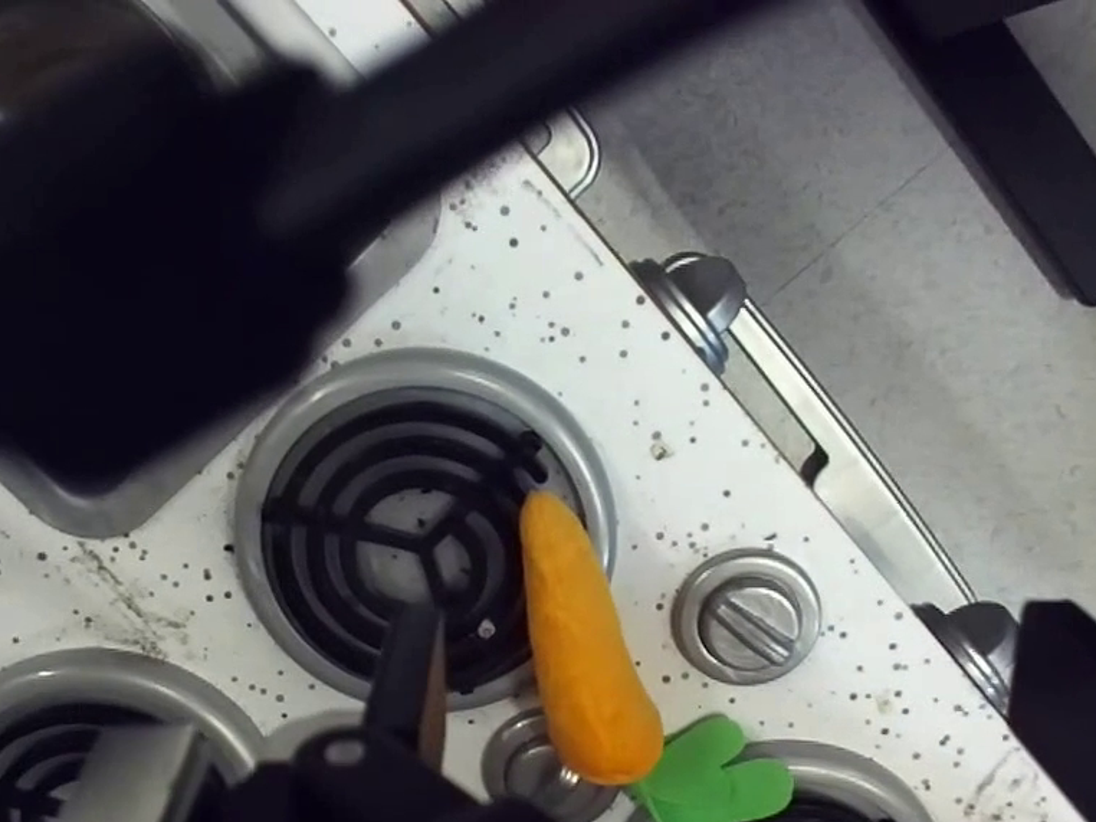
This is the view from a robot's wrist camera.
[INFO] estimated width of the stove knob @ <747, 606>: 5.3 cm.
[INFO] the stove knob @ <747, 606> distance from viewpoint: 38.2 cm.
